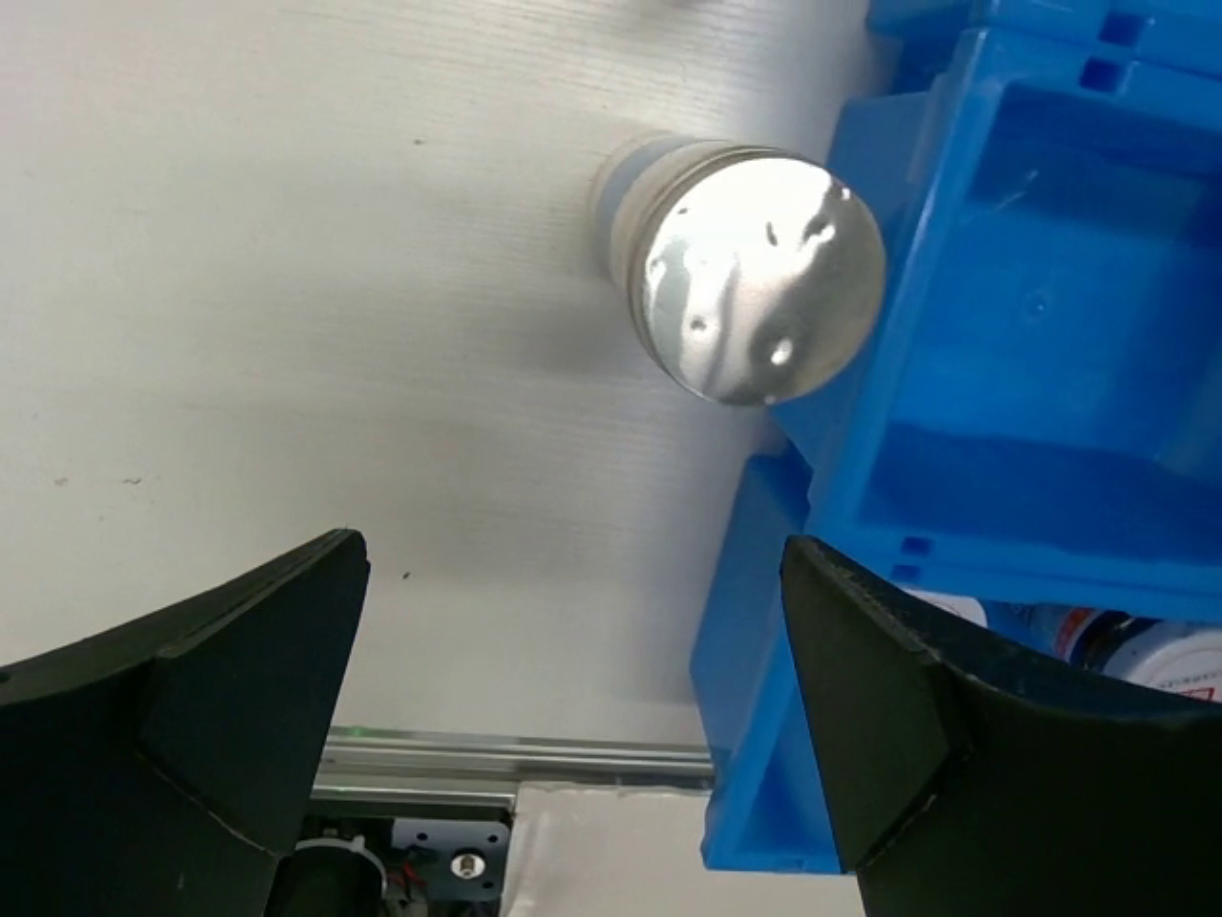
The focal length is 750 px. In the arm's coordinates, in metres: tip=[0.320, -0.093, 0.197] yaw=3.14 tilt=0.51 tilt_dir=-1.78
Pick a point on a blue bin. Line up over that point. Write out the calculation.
Blue bin: pixel (1173, 33)
Going straight down, the gripper lands at: (537, 341)
Gap right in the image ≈ 0.160 m
Gap up in the image ≈ 0.101 m
Image right, in the arm's axes = (cos(yaw), sin(yaw)) = (cos(3.14), sin(3.14)) = (-1.000, 0.002)
Image up, in the arm's axes = (-sin(yaw), cos(yaw)) = (-0.002, -1.000)
Move = gap right × image right + gap up × image up = 0.160 × (-1.000, 0.002) + 0.101 × (-0.002, -1.000) = (-0.160, -0.101) m
New position = tip + move = (0.320, -0.093) + (-0.160, -0.101) = (0.160, -0.194) m
Length of the move = √((-0.160)² + (-0.101)²) = 0.189 m
Lined up before the move (within 0.02 m)? 0.189 ≥ 0.02, so no
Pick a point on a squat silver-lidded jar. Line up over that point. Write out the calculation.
Squat silver-lidded jar: pixel (745, 258)
Going straight down, the gripper lands at: (537, 341)
Gap right in the image ≈ 0.043 m
Gap up in the image ≈ 0.051 m
Image right, in the arm's axes = (cos(yaw), sin(yaw)) = (cos(3.14), sin(3.14)) = (-1.000, 0.002)
Image up, in the arm's axes = (-sin(yaw), cos(yaw)) = (-0.002, -1.000)
Move = gap right × image right + gap up × image up = 0.043 × (-1.000, 0.002) + 0.051 × (-0.002, -1.000) = (-0.043, -0.051) m
New position = tip + move = (0.320, -0.093) + (-0.043, -0.051) = (0.277, -0.144) m
Length of the move = √((-0.043)² + (-0.051)²) = 0.067 m
Lined up before the move (within 0.02 m)? 0.067 ≥ 0.02, so no
